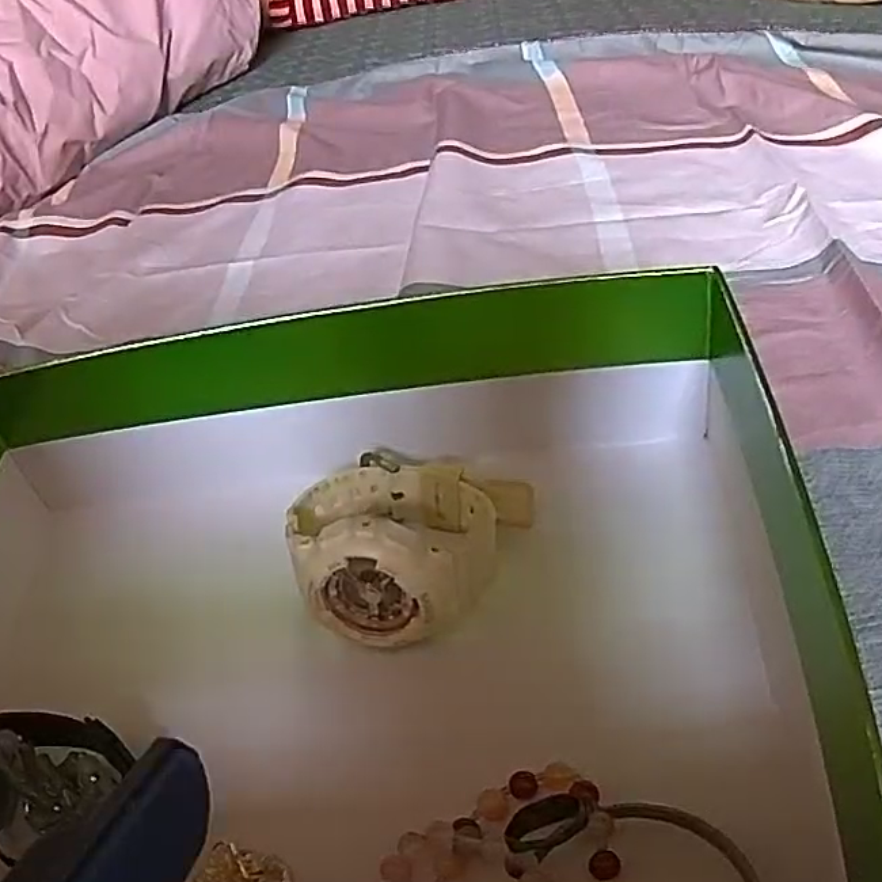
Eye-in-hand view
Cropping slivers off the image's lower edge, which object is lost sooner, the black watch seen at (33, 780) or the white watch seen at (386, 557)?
The black watch.
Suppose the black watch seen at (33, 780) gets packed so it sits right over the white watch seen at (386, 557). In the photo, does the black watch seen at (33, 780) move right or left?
Right.
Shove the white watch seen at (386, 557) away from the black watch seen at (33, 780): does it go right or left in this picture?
Right.
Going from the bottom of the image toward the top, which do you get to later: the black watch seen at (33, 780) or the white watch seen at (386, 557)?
The white watch.
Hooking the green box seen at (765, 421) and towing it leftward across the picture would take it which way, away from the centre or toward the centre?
Toward the centre.
